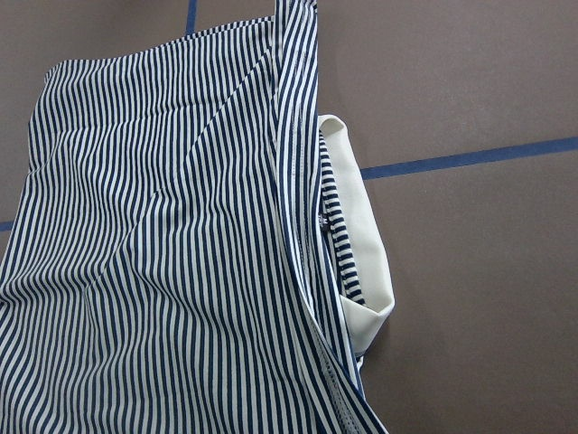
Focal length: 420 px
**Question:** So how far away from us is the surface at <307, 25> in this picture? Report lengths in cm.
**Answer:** 37.6

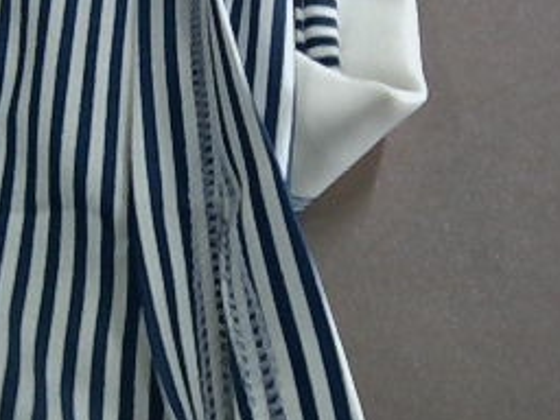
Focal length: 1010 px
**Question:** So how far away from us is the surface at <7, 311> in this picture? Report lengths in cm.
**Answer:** 20.7

